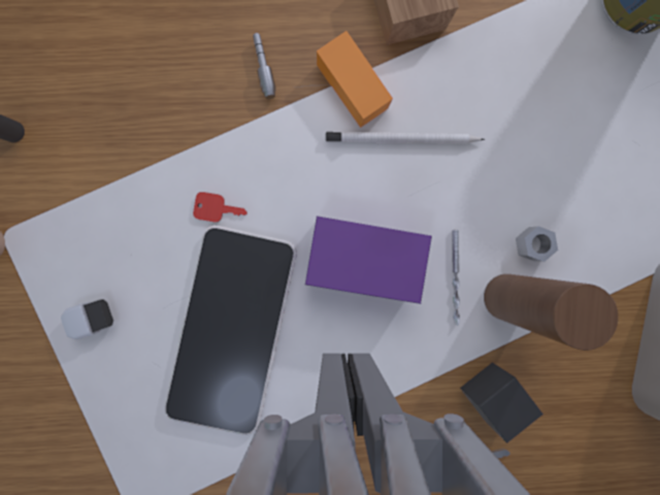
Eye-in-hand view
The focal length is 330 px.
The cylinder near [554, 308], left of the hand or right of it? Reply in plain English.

Right, as far as I can tell.

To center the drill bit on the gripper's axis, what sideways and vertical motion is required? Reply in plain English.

Go 9.9 cm right and 3.3 cm up.

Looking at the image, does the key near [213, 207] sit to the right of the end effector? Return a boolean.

false

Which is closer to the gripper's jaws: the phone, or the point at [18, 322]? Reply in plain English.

Closest is the phone.

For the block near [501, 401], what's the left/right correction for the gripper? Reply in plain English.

Approximately 12.3 cm right.

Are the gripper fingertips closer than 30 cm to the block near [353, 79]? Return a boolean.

true

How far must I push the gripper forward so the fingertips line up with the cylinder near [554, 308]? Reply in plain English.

It's 5.1 cm.

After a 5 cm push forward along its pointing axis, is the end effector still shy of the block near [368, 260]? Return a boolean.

true

